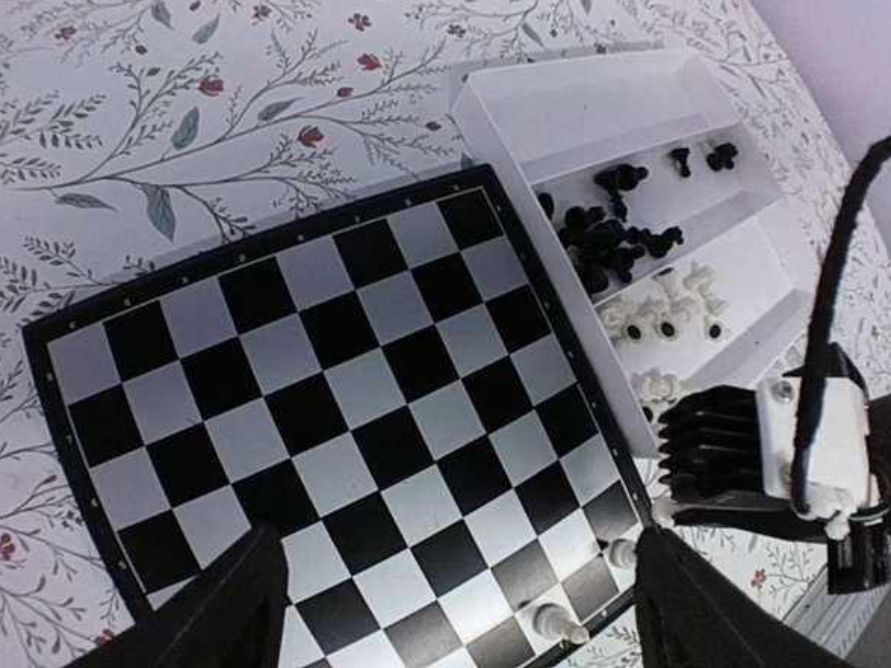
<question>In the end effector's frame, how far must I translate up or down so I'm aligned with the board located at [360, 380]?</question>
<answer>5.5 cm down.</answer>
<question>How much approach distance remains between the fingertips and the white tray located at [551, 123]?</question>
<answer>30.8 cm.</answer>
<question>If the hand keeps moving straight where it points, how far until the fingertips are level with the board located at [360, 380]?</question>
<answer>14.3 cm.</answer>
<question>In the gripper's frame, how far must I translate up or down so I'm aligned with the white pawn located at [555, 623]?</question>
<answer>16.7 cm down.</answer>
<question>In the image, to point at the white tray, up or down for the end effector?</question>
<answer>Up.</answer>
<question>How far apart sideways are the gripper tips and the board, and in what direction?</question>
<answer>4.8 cm left.</answer>
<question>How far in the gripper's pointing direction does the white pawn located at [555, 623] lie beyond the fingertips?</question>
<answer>7.3 cm.</answer>
